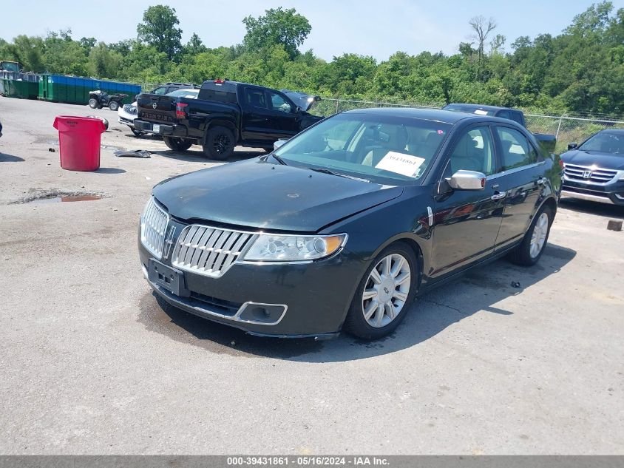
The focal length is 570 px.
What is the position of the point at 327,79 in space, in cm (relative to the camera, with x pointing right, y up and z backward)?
(129, 1251, -4585)

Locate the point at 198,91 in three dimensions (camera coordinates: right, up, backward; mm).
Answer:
(-3219, 4046, -16061)

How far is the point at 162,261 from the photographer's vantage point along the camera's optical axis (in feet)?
13.1

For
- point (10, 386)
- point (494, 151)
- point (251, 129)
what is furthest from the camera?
point (251, 129)

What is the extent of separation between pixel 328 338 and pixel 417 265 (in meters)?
1.06

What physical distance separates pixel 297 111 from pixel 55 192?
329 inches

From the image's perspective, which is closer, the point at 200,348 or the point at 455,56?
the point at 200,348

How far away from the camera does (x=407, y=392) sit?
3.54 m

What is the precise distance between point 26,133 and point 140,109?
4.17 m

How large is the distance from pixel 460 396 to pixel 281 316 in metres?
1.24

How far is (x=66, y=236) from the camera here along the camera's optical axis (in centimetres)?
626

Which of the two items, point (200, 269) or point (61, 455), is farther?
point (200, 269)

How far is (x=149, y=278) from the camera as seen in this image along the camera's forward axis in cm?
422

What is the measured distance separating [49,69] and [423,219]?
215 feet

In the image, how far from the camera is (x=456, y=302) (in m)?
5.33

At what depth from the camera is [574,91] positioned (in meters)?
51.3

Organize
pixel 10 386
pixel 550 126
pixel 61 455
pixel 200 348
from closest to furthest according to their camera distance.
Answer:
1. pixel 61 455
2. pixel 10 386
3. pixel 200 348
4. pixel 550 126

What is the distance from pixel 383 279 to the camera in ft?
13.6

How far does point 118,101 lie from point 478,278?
30048 millimetres

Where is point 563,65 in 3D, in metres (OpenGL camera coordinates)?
(25.08, 16.84, -56.61)

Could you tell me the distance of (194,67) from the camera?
57.8 m

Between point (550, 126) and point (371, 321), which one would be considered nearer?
point (371, 321)

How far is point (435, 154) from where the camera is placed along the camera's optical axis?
4794 millimetres
